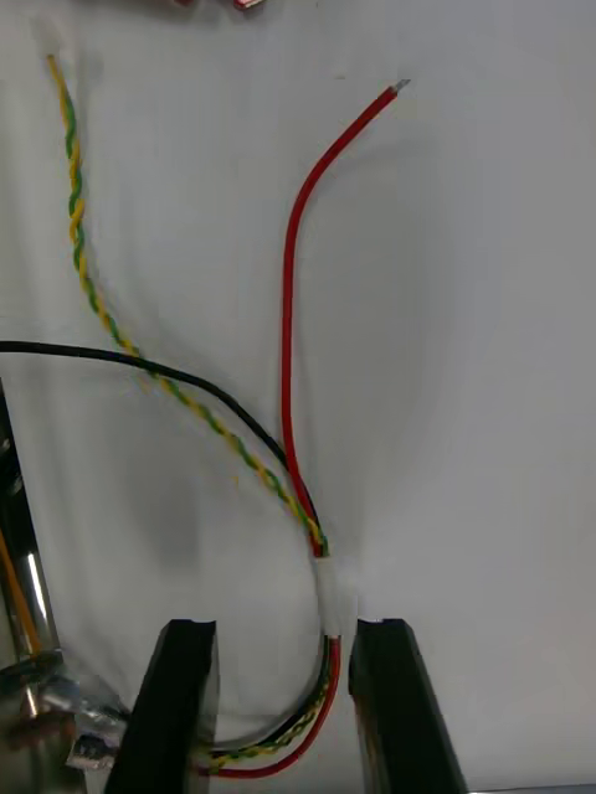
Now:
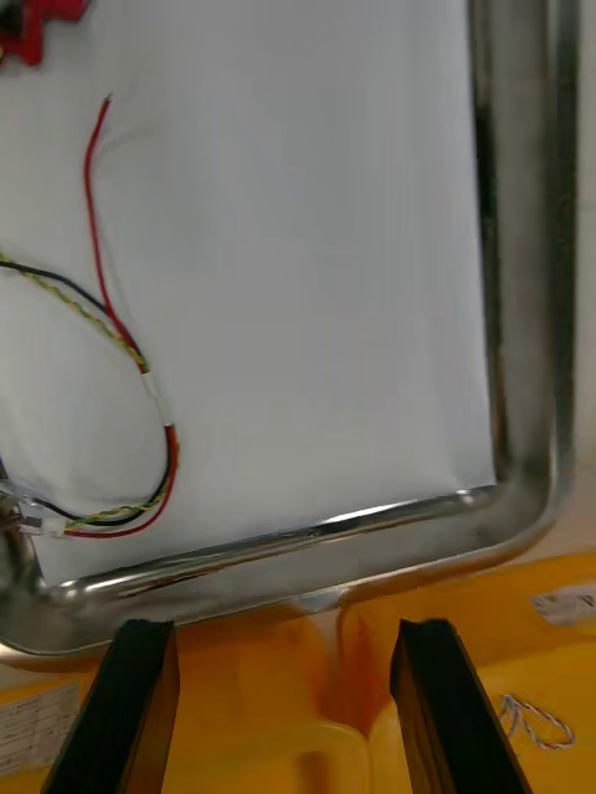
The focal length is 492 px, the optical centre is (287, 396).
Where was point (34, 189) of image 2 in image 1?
[198, 233]
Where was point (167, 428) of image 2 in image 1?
[329, 640]
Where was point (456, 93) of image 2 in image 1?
out of view
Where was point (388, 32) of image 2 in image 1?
out of view
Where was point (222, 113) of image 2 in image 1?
[561, 140]
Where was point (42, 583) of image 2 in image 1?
out of view
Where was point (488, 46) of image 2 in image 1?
out of view
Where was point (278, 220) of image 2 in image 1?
out of view
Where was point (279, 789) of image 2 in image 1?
out of view
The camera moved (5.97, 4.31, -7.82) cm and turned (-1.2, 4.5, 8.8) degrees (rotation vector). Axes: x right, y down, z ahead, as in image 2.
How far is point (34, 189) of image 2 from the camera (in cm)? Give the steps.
Same point in image 1: (198, 233)
Lens distortion: small
With the camera's turn undone = (198, 233) rotated by (1.2, -4.5, -8.8) degrees = (131, 237)
Disparity in x = 131 - 34 = 97 px
Pixels from centre = 131 - 287 = -156 px
Depth = (focal length · move right - pixels from centre · move ahead) / disparity = (492 · 5.97 - (-156) · (-7.82)) / 97 = (2937.24 - 1219.92) / 97 = 1717.32 / 97 = 17.7 cm
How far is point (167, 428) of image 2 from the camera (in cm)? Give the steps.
Same point in image 1: (329, 640)
Lens distortion: small
With the camera's turn undone = (329, 640) rotated by (1.2, -4.5, -8.8) degrees = (326, 620)
Disparity in y = 620 - 428 = 192 px
Pixels from centre = 620 - 396 = 224 px
Depth = (focal length · move down - pixels from centre · move ahead) / disparity = (492 · 4.31 - 224 · (-7.82)) / 192 = (2120.52 - (-1751.68)) / 192 = 3872.2 / 192 = 20.2 cm
